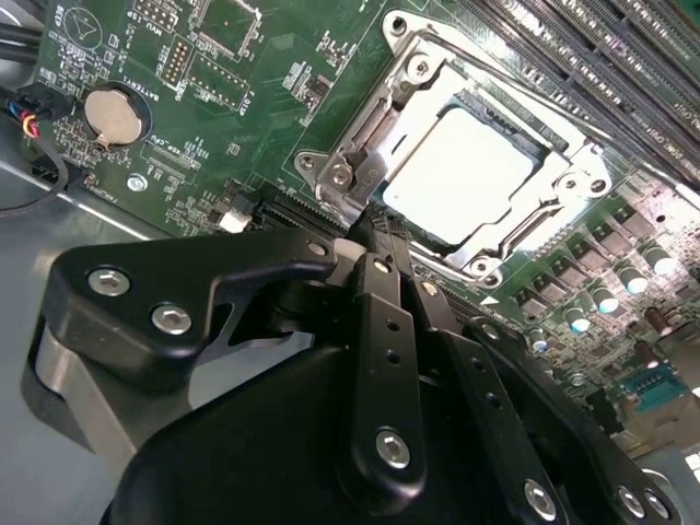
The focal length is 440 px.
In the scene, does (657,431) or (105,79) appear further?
(657,431)

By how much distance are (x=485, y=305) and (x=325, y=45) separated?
129 mm

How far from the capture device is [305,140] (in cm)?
15.9

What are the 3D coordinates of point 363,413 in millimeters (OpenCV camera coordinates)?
(2, 23, 66)

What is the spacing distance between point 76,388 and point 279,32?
0.119 m

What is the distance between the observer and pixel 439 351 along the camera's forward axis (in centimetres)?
9.8

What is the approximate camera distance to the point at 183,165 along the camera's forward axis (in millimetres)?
168

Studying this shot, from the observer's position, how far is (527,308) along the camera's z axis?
0.621 feet

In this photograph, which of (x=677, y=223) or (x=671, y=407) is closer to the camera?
(x=677, y=223)

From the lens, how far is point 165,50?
0.143 metres

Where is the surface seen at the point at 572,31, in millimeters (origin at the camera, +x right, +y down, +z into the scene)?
(68, -70, 131)

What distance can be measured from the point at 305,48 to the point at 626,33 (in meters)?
0.099

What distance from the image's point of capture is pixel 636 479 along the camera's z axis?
0.272 ft

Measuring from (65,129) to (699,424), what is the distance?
297 mm

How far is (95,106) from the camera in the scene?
0.492ft

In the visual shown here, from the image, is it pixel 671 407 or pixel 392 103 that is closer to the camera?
pixel 392 103

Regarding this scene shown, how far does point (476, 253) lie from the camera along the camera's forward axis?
6.89 inches

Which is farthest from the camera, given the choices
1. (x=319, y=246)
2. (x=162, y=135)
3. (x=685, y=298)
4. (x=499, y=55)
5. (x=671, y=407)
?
(x=671, y=407)

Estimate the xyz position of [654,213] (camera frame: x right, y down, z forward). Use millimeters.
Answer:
(119, -18, 166)

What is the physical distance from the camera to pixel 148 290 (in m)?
0.073

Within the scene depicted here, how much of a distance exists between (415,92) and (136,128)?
99mm

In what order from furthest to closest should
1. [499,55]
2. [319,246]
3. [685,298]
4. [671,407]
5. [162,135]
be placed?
[671,407] > [685,298] > [162,135] > [499,55] > [319,246]

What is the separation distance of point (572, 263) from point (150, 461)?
0.573ft
